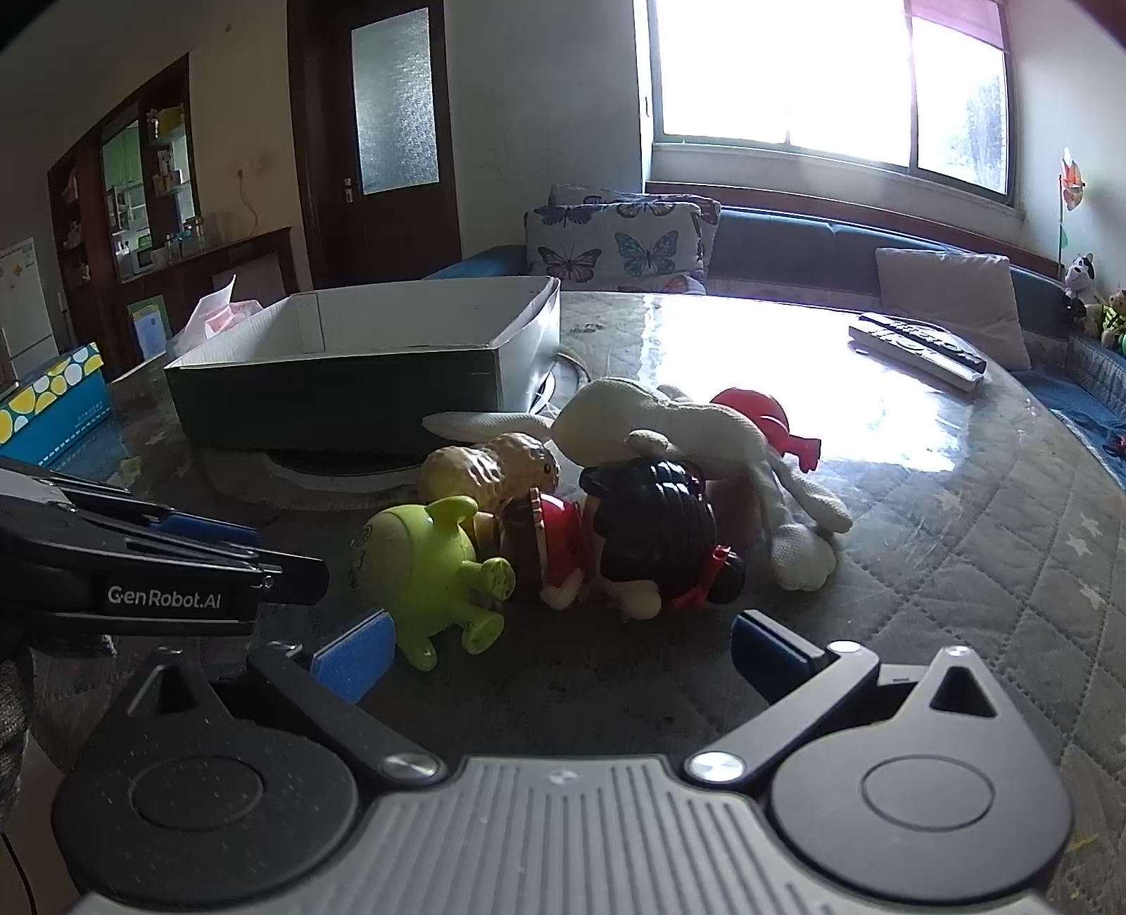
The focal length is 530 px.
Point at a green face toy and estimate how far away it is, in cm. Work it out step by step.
Location: (416, 566)
Endpoints: (393, 507), (475, 654)
Span in the image = sqrt((475 - 393)**2 + (654 - 507)**2) = 168 px
True span ~ 5.8 cm
Distance = focal length * true span / span in the image = 530 * 5.8 / 168 = 18.3 cm
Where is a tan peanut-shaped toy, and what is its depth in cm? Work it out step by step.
Location: (494, 471)
Endpoints: (418, 491), (555, 460)
Span in the image = sqrt((555 - 418)**2 + (491 - 460)**2) = 140 px
True span ~ 6.4 cm
Distance = focal length * true span / span in the image = 530 * 6.4 / 140 = 24.2 cm
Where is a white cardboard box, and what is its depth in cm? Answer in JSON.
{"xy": [334, 369], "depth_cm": 28.7}
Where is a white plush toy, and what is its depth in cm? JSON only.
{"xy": [616, 417], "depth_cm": 23.9}
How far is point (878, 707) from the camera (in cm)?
7.5
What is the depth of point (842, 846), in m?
0.04
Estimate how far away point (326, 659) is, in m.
0.09
